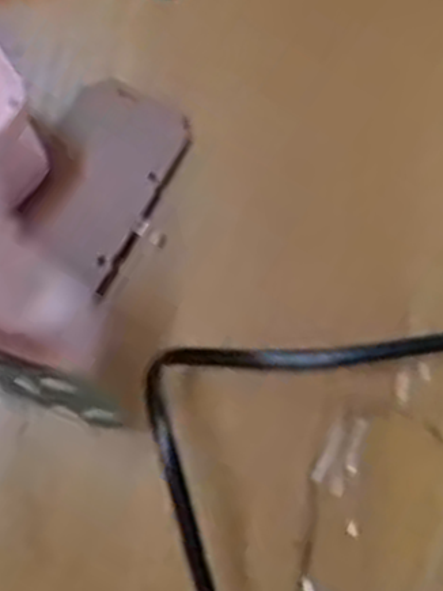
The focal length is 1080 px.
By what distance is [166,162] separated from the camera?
32.9 centimetres

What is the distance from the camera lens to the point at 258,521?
0.315 m

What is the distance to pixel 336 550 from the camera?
0.312 metres

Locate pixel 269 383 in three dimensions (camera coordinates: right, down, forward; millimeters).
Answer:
(15, 26, 322)

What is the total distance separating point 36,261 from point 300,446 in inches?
3.96

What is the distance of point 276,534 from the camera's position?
1.026 feet

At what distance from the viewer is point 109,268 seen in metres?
0.325

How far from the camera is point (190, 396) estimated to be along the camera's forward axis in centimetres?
32.4

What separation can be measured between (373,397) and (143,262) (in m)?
0.079

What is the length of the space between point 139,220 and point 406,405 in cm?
9.7

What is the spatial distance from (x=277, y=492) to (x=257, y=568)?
0.071 ft

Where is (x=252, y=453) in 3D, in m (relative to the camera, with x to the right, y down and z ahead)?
(0.009, 0.046, 0.319)

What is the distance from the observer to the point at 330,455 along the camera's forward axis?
313mm

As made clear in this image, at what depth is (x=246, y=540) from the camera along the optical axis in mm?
314

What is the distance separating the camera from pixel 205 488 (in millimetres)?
319

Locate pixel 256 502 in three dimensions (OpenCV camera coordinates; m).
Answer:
(0.010, 0.060, 0.316)
